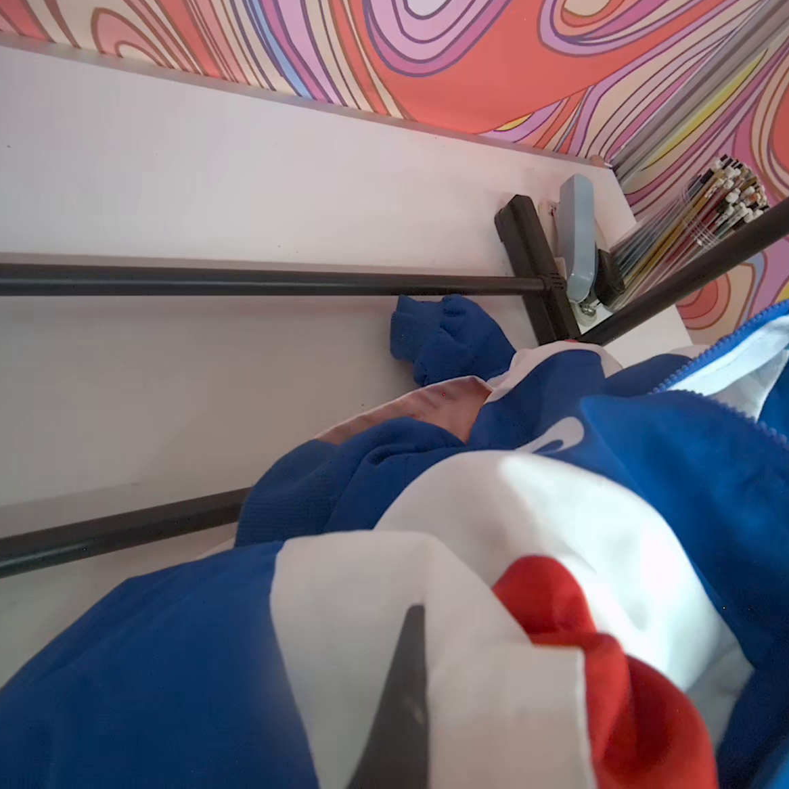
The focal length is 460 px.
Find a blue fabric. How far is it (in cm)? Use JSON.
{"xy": [448, 336], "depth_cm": 40.2}
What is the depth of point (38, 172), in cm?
33.9
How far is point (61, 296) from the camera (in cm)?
31.4
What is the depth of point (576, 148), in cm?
74.0
